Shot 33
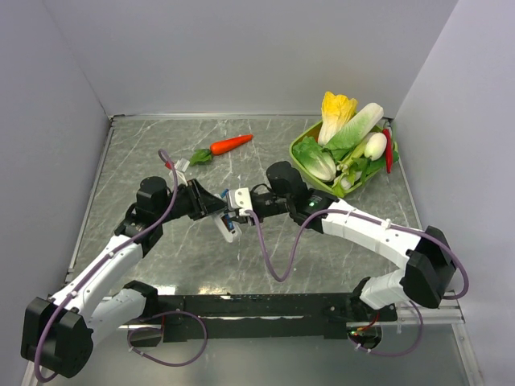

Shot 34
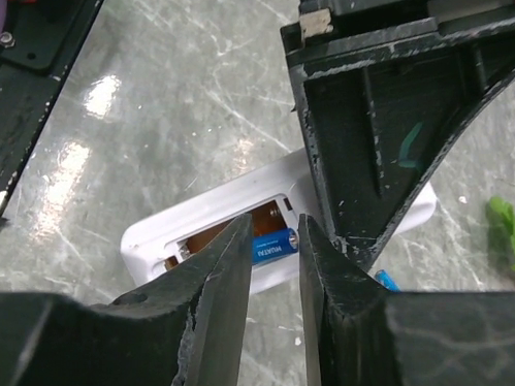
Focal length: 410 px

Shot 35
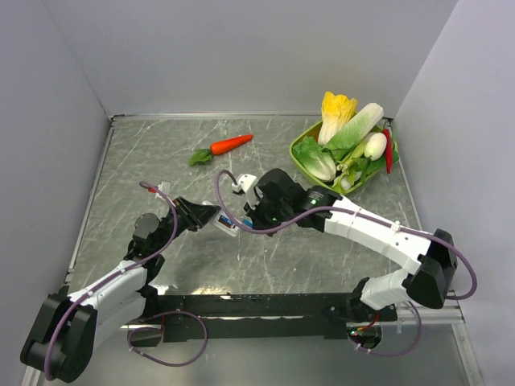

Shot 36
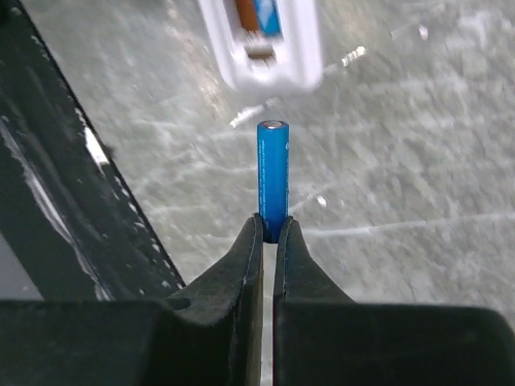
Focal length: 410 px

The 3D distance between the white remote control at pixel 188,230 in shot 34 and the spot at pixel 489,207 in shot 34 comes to 43 centimetres.
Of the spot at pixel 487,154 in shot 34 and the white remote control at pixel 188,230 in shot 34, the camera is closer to the white remote control at pixel 188,230 in shot 34.
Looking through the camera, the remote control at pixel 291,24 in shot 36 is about 16 centimetres away.
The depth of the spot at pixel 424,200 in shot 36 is 30 centimetres.
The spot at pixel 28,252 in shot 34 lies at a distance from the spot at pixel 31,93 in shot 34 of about 13 centimetres.
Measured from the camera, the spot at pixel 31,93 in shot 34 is 35 centimetres away.
